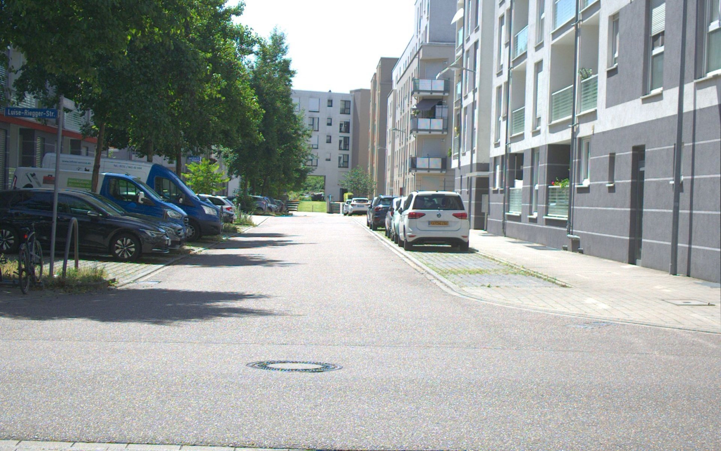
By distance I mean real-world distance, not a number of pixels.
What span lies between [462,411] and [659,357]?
4.11m

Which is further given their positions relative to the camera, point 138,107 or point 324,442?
point 138,107

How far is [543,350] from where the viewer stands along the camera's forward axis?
41.1 ft

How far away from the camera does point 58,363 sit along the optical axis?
10.3 metres

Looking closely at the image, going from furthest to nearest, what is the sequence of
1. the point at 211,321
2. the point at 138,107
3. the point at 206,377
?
the point at 138,107 → the point at 211,321 → the point at 206,377

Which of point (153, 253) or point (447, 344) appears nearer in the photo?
point (447, 344)

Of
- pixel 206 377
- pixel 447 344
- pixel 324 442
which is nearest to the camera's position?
pixel 324 442

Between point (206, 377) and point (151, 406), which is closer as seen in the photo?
point (151, 406)

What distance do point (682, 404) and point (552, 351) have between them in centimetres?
330

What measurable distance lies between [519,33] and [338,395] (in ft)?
139

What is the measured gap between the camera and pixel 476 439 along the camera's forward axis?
25.7ft

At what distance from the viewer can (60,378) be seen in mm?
9435

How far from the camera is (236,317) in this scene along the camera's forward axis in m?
15.4

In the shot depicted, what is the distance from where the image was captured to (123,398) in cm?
876

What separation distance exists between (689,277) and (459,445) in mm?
16684

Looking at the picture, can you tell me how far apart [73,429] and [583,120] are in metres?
29.8

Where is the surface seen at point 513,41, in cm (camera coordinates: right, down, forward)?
(629, -721, 5225)

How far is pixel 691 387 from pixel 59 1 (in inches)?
542

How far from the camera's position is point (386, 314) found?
632 inches

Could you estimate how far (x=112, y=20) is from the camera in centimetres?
2066

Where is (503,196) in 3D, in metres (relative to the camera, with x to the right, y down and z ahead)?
(5.91, -0.98, 52.40)

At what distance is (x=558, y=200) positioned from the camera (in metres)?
39.8

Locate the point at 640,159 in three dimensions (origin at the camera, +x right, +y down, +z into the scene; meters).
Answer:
(6.41, -1.38, 29.21)
